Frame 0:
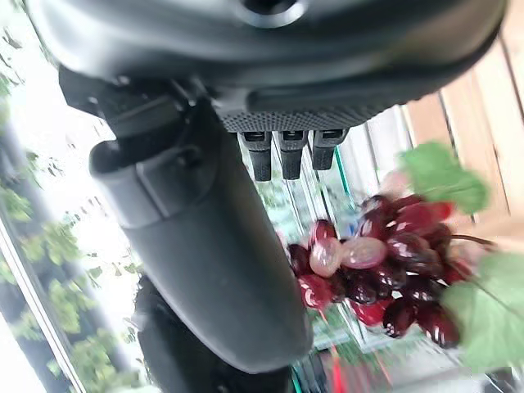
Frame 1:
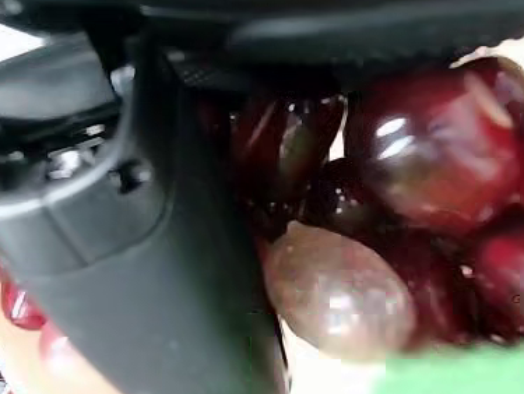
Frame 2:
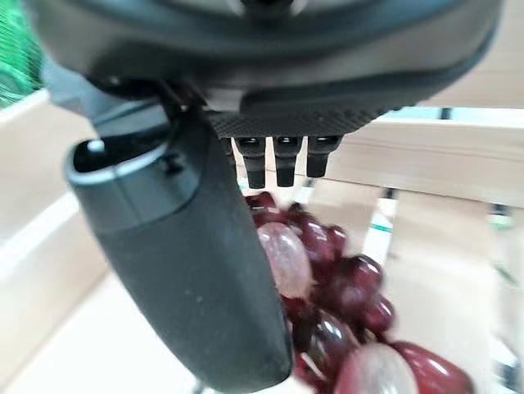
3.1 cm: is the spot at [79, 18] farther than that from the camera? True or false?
true

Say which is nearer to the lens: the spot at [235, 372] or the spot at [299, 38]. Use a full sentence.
The nearer to the camera, of the spot at [235, 372] and the spot at [299, 38], is the spot at [299, 38].

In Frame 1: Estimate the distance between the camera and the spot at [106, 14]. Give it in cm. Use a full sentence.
The spot at [106, 14] appears at a camera distance of 5.4 cm.

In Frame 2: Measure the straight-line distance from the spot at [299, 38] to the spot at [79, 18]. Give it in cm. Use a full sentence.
Taking depth into account, the spot at [299, 38] and the spot at [79, 18] are 4.2 cm apart.

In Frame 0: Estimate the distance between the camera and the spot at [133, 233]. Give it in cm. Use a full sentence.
The distance between the lens and the spot at [133, 233] is 6.9 cm.

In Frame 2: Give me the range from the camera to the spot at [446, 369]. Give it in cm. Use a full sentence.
From the lens, the spot at [446, 369] is about 12.9 cm away.

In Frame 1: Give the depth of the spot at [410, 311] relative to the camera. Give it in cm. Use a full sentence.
The image puts the spot at [410, 311] at a depth of 8.0 cm.

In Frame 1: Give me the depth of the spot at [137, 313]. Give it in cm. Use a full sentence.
Looking through the camera, the spot at [137, 313] is about 6.7 cm away.

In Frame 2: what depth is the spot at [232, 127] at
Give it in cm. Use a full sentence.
Measured from the camera, the spot at [232, 127] is 7.9 cm away.

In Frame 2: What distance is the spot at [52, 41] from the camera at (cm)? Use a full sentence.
Measured from the camera, the spot at [52, 41] is 5.0 cm away.

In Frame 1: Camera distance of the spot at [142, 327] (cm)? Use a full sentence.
Seen from the camera, the spot at [142, 327] lies at a depth of 6.9 cm.

